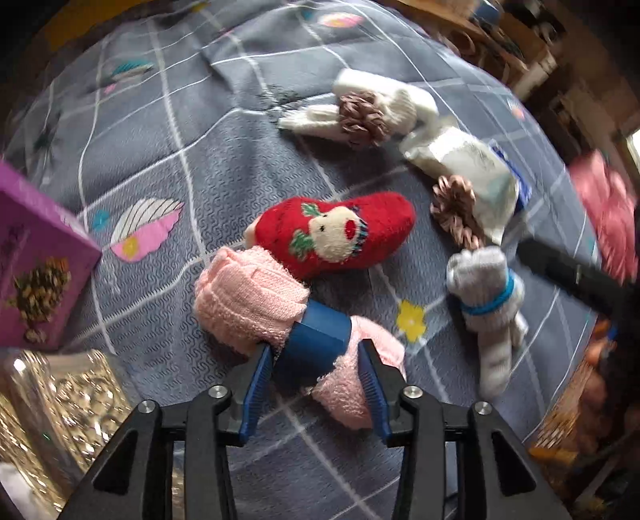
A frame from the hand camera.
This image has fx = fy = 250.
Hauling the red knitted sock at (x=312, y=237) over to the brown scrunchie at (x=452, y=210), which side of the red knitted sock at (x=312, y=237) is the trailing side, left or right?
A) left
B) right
A
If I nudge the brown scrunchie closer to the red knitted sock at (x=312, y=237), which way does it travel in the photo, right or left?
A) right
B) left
B
